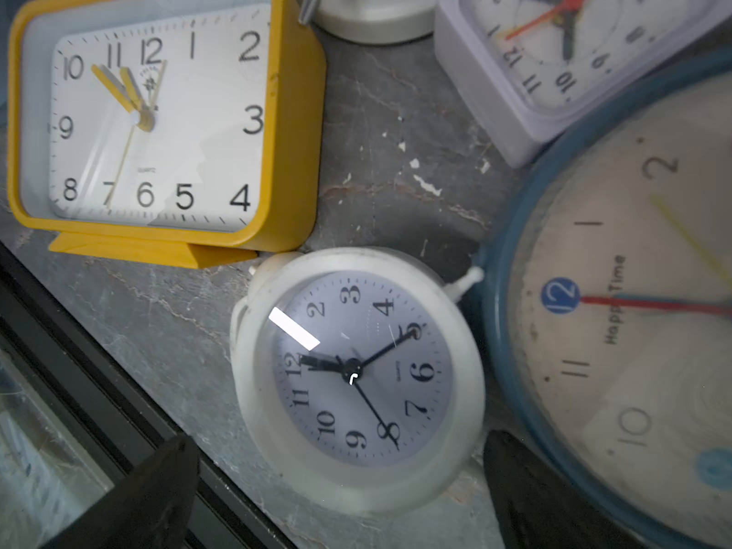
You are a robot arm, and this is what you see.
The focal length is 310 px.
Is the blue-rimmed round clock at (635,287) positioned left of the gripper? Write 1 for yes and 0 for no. 0
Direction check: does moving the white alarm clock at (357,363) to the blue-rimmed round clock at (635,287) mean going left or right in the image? Right
